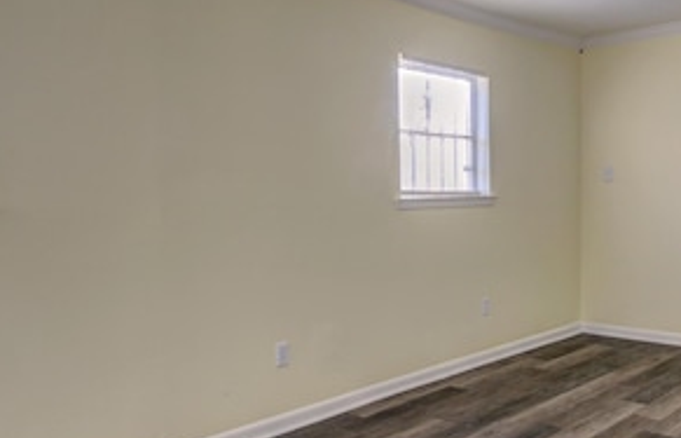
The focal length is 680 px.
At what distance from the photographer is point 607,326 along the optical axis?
5434 mm

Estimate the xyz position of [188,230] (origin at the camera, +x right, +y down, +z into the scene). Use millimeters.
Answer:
(-668, 49, 3200)

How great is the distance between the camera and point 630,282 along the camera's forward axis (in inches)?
208

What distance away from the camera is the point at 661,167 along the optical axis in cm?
505

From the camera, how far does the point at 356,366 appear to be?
154 inches

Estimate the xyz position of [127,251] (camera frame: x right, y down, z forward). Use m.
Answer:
(-0.88, 0.13, 3.02)

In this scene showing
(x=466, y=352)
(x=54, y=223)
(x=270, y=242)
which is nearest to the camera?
(x=54, y=223)

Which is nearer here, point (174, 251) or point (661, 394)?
point (174, 251)

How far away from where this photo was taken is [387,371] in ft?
13.4

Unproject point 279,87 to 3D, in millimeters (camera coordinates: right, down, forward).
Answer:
(-290, -670, 3512)

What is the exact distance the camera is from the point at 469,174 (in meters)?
4.76

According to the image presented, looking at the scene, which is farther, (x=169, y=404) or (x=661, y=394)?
(x=661, y=394)

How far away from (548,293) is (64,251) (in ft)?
12.1

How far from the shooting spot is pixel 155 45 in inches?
121

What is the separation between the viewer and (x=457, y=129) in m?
4.68

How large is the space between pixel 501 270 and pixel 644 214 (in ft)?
4.42

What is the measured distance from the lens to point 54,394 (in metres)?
2.84

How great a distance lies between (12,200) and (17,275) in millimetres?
283

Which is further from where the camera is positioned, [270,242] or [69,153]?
[270,242]

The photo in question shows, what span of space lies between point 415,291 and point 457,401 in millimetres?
719

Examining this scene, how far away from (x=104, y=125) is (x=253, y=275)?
3.26ft

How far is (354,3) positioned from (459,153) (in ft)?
4.48

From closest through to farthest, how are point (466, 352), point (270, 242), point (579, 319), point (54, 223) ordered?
point (54, 223) → point (270, 242) → point (466, 352) → point (579, 319)
